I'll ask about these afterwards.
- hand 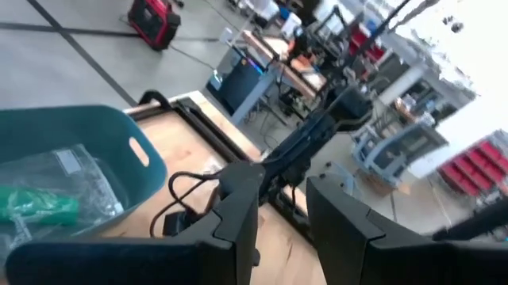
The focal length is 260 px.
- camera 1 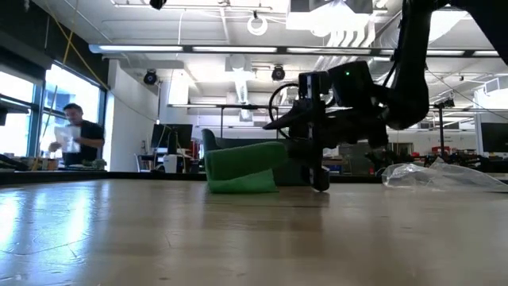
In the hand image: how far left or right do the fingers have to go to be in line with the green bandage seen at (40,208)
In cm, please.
I need to move sideways to line up with the green bandage seen at (40,208), and the move is 32 centimetres left.
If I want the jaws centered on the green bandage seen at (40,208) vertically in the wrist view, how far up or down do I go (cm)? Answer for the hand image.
From the hand camera's perspective, the green bandage seen at (40,208) is offset from the gripper centerline by 15 centimetres down.
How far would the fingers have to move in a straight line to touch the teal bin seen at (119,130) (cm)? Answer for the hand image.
Distance from the claw tips to the teal bin seen at (119,130) is estimated at 44 centimetres.
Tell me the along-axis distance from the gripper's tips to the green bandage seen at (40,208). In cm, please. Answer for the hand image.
Projected onto the approach axis, the distance from the fingertips to the green bandage seen at (40,208) comes to 21 centimetres.
